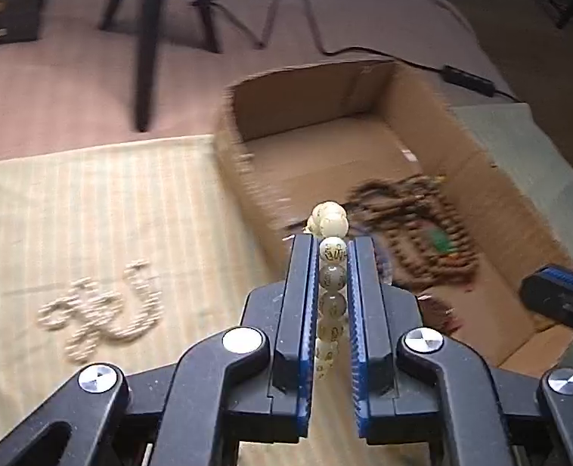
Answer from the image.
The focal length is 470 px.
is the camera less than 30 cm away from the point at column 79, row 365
yes

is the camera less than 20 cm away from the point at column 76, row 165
no

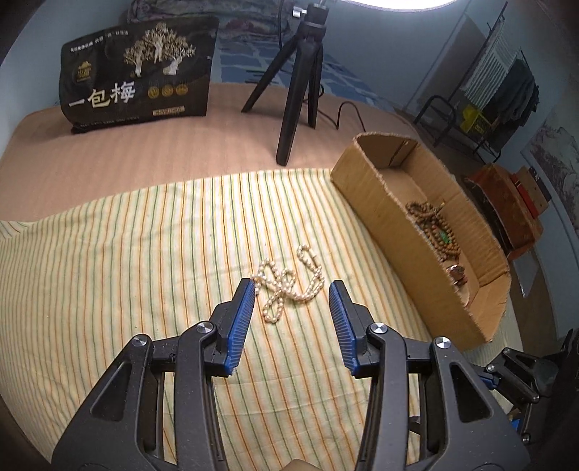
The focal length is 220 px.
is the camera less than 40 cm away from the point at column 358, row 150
yes

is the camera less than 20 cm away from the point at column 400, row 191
no

